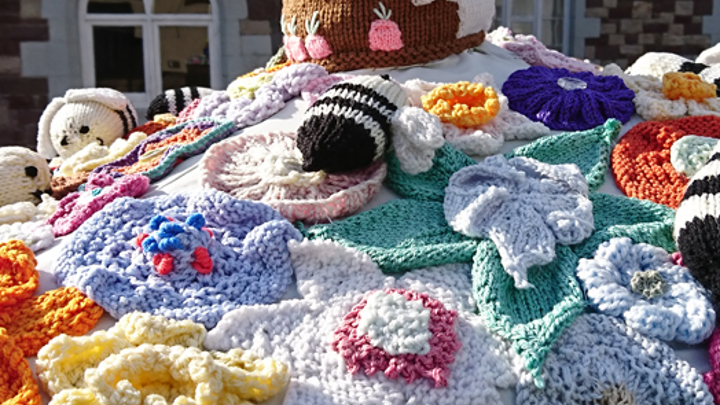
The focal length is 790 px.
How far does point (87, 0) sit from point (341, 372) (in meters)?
7.37

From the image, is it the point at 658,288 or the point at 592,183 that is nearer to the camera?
the point at 658,288

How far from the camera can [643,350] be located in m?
1.53

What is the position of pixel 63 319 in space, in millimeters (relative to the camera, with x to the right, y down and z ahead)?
(-568, 223, 1584)

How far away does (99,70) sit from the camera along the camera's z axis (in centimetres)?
821

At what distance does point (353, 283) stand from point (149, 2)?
702 cm

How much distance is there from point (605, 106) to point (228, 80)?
6132 millimetres

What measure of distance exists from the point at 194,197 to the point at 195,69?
6.68 meters

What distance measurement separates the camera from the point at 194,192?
6.14ft

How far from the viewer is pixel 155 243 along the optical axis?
5.48 feet

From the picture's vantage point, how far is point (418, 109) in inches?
75.6

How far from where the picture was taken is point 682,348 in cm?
156

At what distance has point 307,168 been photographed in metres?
1.86

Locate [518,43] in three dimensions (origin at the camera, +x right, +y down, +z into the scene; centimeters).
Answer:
(55, -55, 269)

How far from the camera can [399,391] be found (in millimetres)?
1470

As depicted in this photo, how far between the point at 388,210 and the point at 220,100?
2.64ft

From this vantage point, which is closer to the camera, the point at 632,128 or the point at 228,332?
the point at 228,332

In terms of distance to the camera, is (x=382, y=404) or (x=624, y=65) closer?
(x=382, y=404)

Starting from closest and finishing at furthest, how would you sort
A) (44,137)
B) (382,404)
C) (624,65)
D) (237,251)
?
(382,404) → (237,251) → (44,137) → (624,65)

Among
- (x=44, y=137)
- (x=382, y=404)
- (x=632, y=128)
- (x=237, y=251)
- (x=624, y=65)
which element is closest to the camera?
(x=382, y=404)

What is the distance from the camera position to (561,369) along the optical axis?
151 cm

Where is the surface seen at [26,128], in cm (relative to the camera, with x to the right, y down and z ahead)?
(-331, -75, 811)

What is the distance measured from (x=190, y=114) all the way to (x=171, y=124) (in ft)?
0.77
